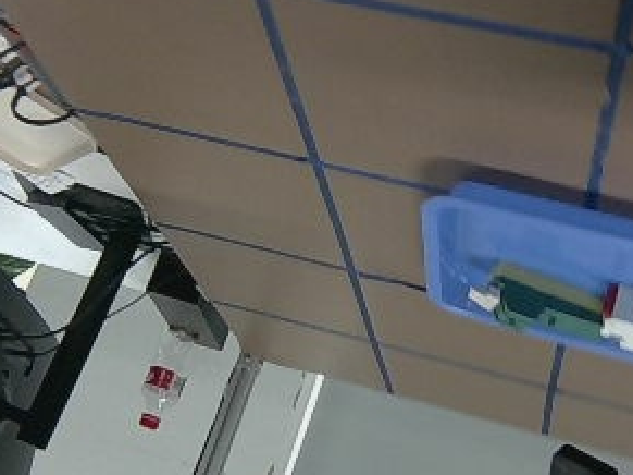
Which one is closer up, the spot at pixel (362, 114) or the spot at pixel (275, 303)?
the spot at pixel (362, 114)
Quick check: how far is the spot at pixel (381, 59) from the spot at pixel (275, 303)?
approx. 62 cm
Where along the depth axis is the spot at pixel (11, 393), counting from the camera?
approx. 134 cm
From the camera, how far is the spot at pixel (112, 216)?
approx. 138 cm
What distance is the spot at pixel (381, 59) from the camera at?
approx. 71 cm
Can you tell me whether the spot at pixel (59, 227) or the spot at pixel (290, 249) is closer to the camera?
the spot at pixel (290, 249)
